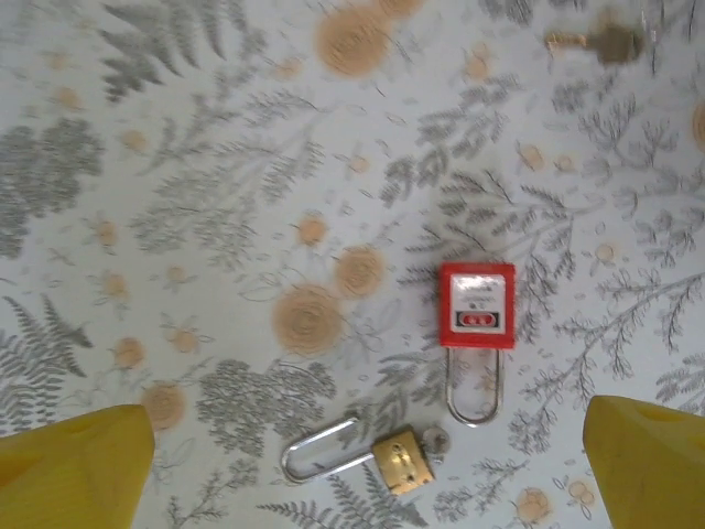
From the point of view of a person staring straight into this camera, is the red padlock at [476, 306] toward their right or left?
left
With x increasing toward the image's left edge, which of the loose key at [595, 44] or the red padlock at [476, 306] has the larger x?
the red padlock
If you crop this photo a little at a time from the top edge, which of the brass padlock at [399, 460] or the red padlock at [476, 306] gets cut off first?
the red padlock
Tapping the brass padlock at [399, 460] on its right side as the camera sees it: will that move the brass padlock at [399, 460] away from the loose key at [595, 44]?
yes
